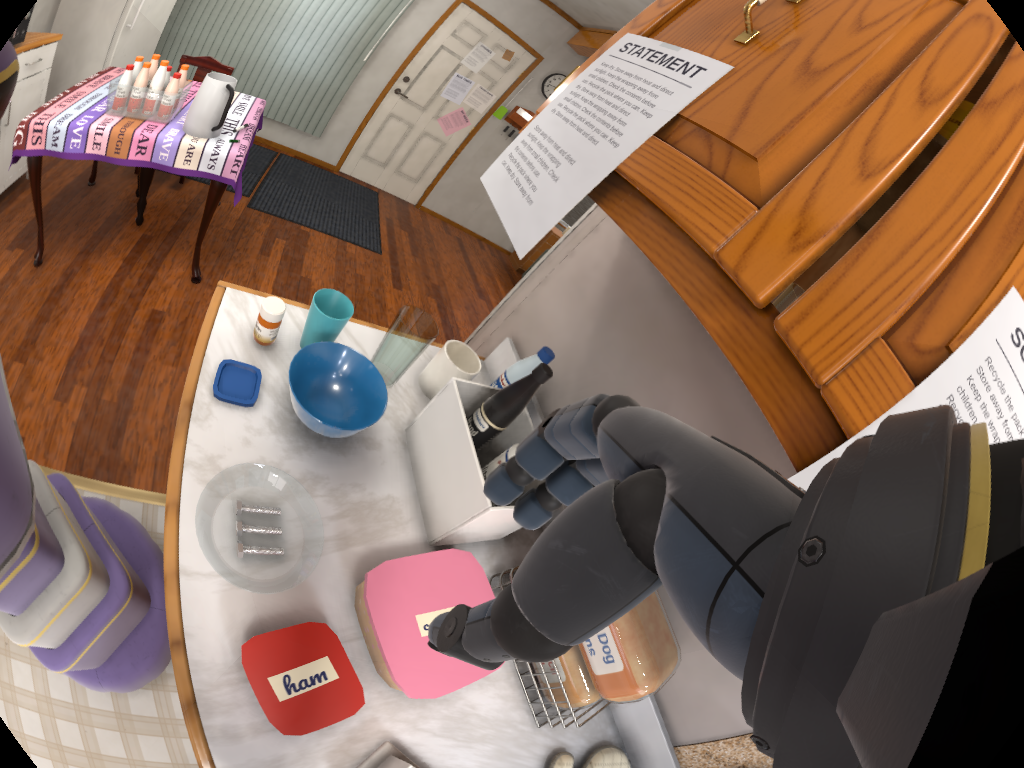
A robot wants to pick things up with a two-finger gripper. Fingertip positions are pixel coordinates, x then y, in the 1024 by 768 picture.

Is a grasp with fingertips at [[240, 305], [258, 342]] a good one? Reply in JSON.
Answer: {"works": false, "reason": "slips"}

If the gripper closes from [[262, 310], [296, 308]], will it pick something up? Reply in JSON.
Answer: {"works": false, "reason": "finger_hits_object"}

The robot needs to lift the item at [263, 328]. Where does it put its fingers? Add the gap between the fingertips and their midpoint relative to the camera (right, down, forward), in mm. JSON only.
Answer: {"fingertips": [[252, 314], [286, 325]], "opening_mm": 58, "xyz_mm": [-367, -97, 468]}

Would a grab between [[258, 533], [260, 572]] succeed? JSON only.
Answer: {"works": false, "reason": "blocked"}

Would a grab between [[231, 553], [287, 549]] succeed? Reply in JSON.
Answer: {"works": true}

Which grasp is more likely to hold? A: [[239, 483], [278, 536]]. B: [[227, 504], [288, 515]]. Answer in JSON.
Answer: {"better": "B", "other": "blocked"}

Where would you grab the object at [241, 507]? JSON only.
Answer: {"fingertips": [[227, 502], [288, 521]]}

